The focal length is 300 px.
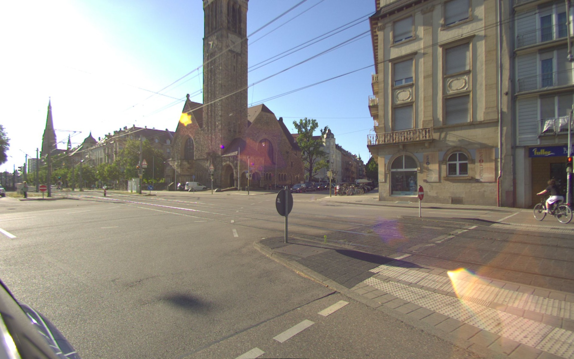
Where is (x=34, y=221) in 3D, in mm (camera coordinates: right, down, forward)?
(-9913, 1664, 11941)

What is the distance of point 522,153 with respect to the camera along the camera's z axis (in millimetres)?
18970

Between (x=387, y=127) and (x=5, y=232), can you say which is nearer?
(x=5, y=232)

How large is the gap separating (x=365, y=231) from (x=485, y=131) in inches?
633

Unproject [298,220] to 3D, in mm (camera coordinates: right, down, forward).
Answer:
(656, 1657, 12173)

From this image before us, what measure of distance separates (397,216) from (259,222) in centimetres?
714

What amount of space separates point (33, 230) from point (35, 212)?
840 cm

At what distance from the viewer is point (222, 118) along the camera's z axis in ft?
201

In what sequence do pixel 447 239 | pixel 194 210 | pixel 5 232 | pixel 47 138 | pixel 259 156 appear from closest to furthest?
pixel 447 239
pixel 5 232
pixel 194 210
pixel 47 138
pixel 259 156

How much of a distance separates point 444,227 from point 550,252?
371cm

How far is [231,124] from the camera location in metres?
62.9

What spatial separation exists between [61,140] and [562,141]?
144 ft

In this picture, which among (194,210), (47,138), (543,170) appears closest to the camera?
(194,210)

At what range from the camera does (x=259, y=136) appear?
7088cm

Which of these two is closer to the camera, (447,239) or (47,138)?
(447,239)

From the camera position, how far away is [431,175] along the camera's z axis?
73.9ft

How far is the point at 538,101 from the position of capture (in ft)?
60.7

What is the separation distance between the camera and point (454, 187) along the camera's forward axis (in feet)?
70.4

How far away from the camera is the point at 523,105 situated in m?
19.0

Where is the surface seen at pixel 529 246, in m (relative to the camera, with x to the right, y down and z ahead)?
(5.93, 1.58, 7.17)

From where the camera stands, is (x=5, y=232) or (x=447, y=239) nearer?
(x=447, y=239)

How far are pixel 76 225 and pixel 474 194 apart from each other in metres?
22.9

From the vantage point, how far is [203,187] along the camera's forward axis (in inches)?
2399
